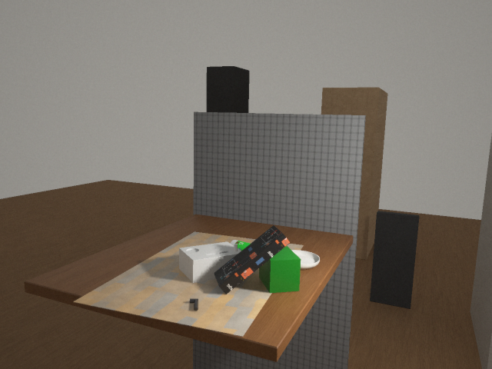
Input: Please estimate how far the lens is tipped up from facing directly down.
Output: About 81 deg
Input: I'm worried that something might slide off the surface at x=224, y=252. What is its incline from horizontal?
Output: About 2 deg
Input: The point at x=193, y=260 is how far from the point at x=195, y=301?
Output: About 12.7 cm
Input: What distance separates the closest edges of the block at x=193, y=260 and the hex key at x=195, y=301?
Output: About 10.0 cm
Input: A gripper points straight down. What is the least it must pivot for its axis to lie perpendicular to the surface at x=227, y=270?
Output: About 38 deg
